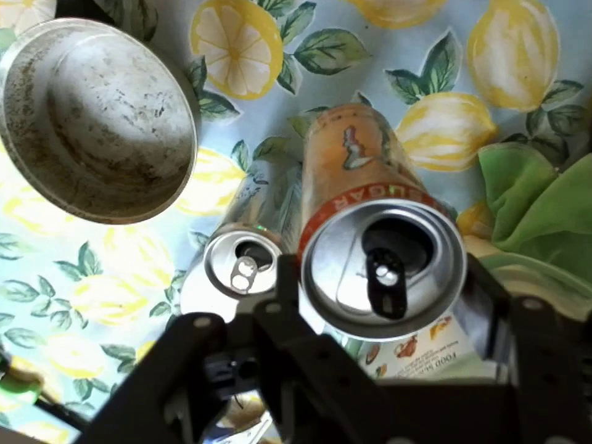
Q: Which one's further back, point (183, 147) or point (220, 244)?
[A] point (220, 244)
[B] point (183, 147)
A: [B]
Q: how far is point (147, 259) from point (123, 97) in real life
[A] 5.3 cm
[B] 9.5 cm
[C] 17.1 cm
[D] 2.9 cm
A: [C]
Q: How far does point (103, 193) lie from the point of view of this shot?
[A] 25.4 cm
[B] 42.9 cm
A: [B]
